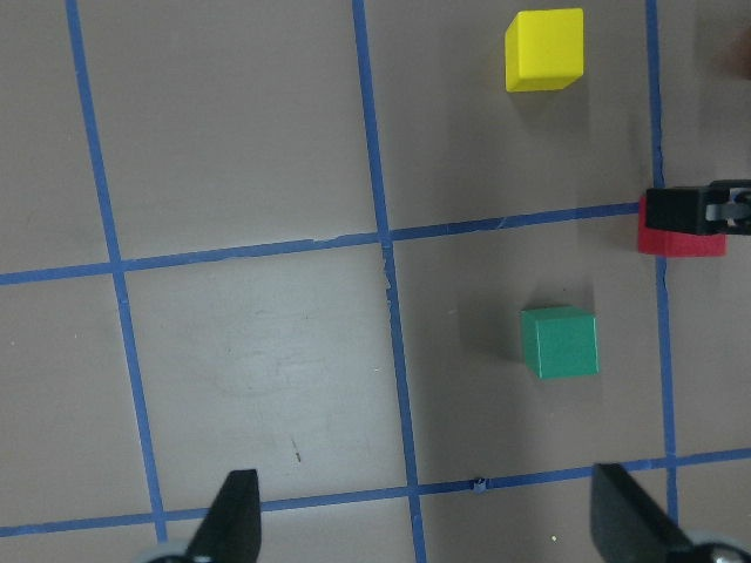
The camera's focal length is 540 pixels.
> how much further does the gripper need to advance to be level with the green block at (559, 334)
27.9 cm.
> how far left-right is the green block at (559, 334) relative to the hand
Right: 13.3 cm.
